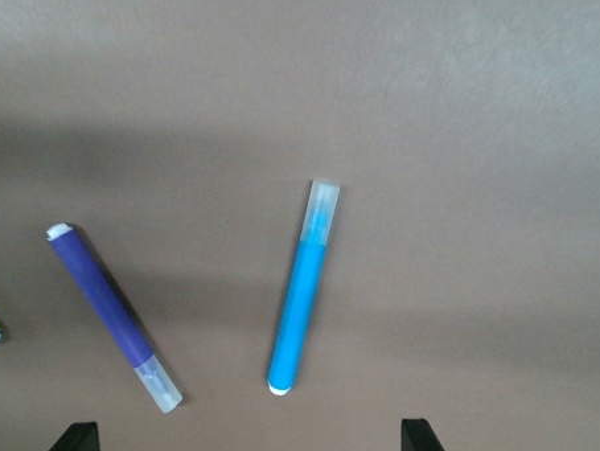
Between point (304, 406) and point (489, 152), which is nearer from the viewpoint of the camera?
point (489, 152)

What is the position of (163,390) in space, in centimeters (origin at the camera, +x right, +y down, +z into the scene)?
(-8.5, 10.3, 31.2)

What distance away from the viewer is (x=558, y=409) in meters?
0.314

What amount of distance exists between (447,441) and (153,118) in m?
0.266

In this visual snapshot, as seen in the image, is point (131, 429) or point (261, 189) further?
point (131, 429)

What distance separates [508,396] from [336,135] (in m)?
0.191

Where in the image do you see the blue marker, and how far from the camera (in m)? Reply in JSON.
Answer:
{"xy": [303, 291], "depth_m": 0.294}

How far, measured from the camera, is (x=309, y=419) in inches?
12.74

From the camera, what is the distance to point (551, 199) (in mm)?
286

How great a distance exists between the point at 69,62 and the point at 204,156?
0.090m

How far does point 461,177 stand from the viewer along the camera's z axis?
0.286 meters

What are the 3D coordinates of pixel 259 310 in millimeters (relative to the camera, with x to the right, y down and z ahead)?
(-25, 51, 308)

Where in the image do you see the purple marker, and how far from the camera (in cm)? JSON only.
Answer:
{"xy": [114, 316], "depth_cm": 30.1}

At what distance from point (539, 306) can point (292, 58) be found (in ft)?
0.655

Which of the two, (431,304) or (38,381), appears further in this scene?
(38,381)

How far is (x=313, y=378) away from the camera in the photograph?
317 mm

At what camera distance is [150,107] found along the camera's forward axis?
284mm

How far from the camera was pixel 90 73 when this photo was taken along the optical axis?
0.923 ft

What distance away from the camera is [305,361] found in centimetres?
31.5
